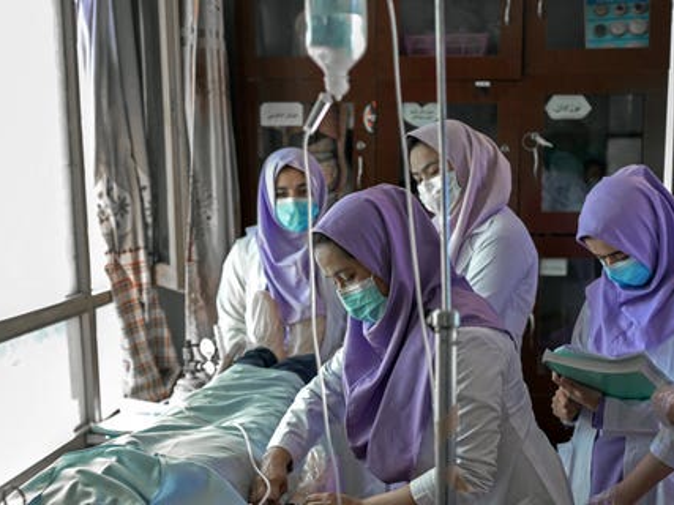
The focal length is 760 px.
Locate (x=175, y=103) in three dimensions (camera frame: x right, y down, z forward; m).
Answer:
(-0.62, -0.58, 2.97)

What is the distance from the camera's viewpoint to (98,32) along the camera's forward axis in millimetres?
2730

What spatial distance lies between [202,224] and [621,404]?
1922 millimetres

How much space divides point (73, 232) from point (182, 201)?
0.42m

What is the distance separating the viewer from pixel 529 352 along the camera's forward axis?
3.17 meters

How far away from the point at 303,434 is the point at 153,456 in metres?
0.32

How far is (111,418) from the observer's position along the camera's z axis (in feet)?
9.74

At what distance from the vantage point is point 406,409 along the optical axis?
1444 millimetres

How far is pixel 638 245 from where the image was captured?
1756 mm

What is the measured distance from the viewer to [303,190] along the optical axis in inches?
102

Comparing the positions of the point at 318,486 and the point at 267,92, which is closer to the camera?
the point at 318,486

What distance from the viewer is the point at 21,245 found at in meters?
2.75

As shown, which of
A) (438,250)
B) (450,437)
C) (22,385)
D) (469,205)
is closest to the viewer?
(450,437)

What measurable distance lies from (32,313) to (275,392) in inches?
39.3

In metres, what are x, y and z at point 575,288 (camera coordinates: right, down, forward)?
(1.01, 0.15, 3.18)

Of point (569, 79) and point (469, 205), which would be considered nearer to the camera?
point (469, 205)

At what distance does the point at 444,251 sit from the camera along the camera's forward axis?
870 millimetres

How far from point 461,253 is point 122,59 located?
150 cm

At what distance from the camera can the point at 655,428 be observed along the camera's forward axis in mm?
1690

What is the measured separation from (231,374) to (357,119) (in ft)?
4.54

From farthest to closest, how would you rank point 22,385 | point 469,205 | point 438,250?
point 22,385, point 469,205, point 438,250

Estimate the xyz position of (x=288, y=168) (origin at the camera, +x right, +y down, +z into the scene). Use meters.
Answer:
(-0.17, -0.29, 2.60)

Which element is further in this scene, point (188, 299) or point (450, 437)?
point (188, 299)
